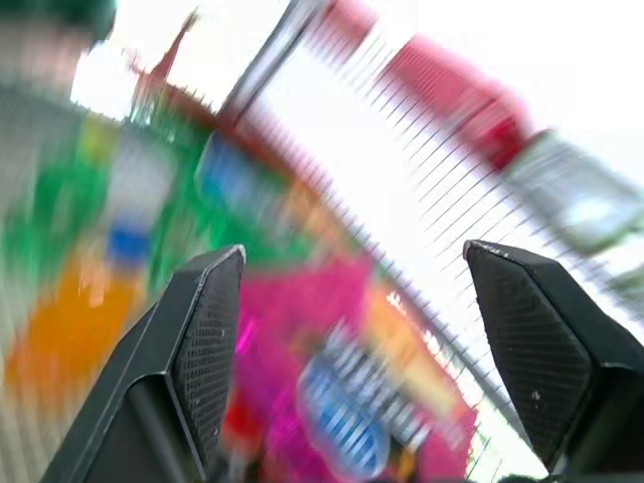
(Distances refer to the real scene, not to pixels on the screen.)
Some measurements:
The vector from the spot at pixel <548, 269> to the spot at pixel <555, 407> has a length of 25 mm.
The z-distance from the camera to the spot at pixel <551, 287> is 72 mm.
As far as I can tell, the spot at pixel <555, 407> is 69 mm from the camera.
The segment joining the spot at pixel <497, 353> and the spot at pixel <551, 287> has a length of 26 mm.
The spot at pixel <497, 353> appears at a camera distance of 92 mm.
